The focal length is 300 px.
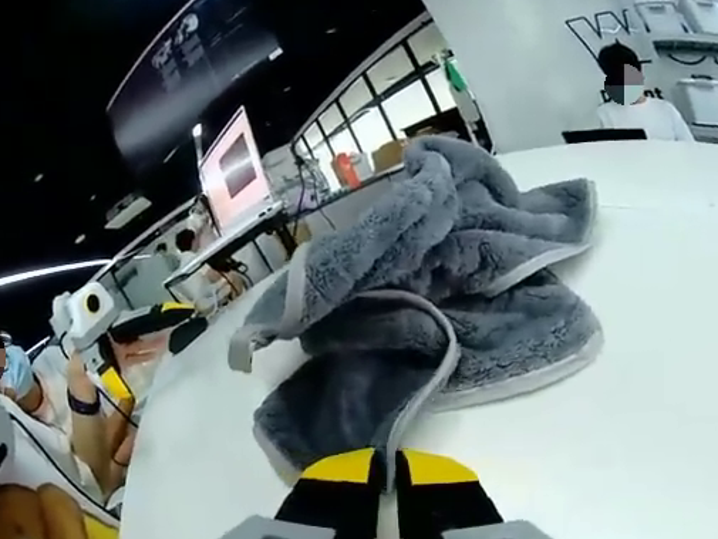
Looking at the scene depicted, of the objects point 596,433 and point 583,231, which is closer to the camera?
point 596,433

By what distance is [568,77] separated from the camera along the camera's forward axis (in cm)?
152.2

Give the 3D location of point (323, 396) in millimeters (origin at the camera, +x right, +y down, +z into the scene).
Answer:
(-21, 70, 157)

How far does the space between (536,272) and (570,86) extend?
8.095 ft

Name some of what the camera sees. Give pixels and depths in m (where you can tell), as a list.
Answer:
- towel (430, 312): 0.157 m
- table (700, 369)
- lit monitor (238, 162): 0.650 m

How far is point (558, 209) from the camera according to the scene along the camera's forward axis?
233 millimetres

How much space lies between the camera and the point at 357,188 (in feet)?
7.06

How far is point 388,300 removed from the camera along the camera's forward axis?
6.59 inches

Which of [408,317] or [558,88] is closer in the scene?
[408,317]

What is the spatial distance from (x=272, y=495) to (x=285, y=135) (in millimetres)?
5836

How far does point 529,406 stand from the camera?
0.11 meters

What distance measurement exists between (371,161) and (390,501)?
3.08 meters

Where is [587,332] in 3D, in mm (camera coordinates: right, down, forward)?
(116, 29, 118)

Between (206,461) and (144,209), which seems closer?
(206,461)

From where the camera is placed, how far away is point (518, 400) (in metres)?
0.12

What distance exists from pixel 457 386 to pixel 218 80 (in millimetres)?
752

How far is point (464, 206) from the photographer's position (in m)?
0.20

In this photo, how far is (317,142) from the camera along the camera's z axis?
5.70 metres
